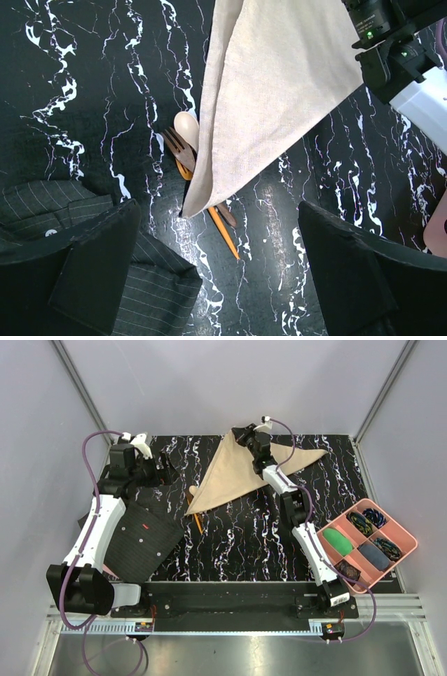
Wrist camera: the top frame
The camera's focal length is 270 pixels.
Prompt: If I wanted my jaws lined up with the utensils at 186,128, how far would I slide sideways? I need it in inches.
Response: For the utensils at 186,128: 2.0 inches left.

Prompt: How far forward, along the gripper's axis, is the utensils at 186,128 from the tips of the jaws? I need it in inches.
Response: Roughly 7.9 inches.

